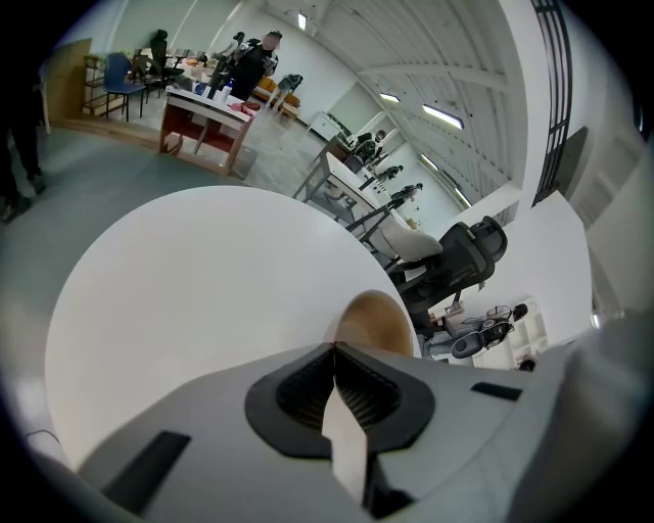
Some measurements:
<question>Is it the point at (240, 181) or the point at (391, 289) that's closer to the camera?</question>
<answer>The point at (391, 289).</answer>
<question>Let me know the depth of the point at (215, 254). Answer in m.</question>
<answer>Around 0.127 m.</answer>
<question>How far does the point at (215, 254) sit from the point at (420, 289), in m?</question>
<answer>Around 1.084 m.</answer>
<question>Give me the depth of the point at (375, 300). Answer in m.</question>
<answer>Around 0.165 m.</answer>
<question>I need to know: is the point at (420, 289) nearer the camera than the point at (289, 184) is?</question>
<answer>Yes.</answer>
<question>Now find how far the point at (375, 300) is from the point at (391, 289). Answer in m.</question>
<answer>Around 0.181 m.</answer>
